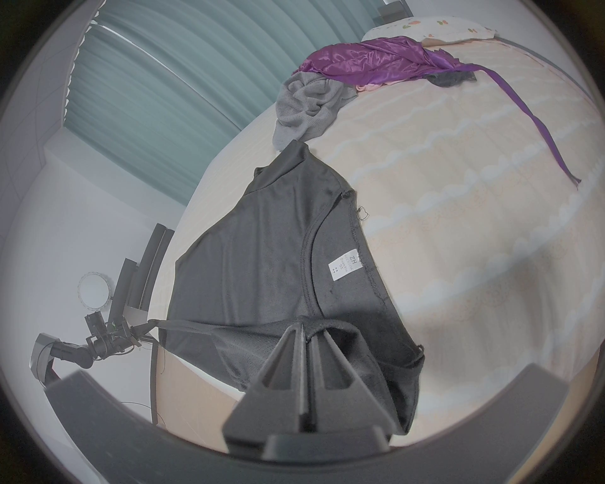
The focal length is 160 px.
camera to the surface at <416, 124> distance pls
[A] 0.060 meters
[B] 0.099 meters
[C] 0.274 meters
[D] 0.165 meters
[D]

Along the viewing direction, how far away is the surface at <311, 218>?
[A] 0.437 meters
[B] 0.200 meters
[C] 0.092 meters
[B]

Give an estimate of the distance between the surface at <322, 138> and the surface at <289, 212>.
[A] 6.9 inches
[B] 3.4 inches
[A]

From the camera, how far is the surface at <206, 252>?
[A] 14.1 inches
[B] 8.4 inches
[A]

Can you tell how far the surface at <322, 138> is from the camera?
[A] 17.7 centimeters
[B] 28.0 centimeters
[B]

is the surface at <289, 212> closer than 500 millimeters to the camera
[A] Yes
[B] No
[A]

